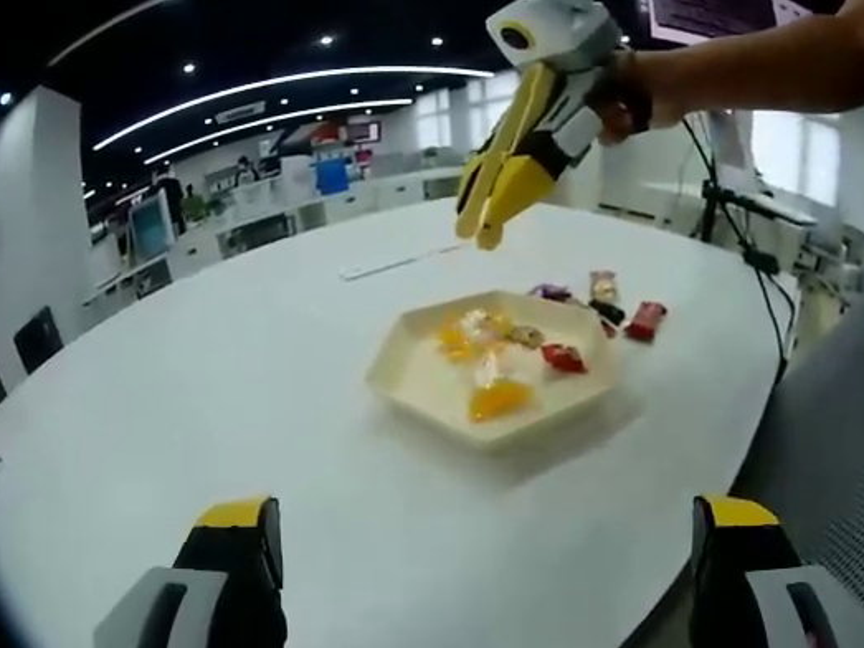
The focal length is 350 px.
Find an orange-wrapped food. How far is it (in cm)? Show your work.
Pixel: (499, 399)
Edge pixels: (470, 412), (509, 375)
Span in the image = √((509 − 470)² + (412 − 375)²) = 54 px
Physical span ≈ 4.3 cm
Depth = focal length × physical span ÷ span in the image = 350 × 4.3 ÷ 54 = 27.9 cm
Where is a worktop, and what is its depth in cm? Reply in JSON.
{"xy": [225, 390], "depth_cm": 31.2}
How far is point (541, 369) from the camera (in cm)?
31.3
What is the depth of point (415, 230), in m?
0.82
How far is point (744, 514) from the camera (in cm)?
7.4
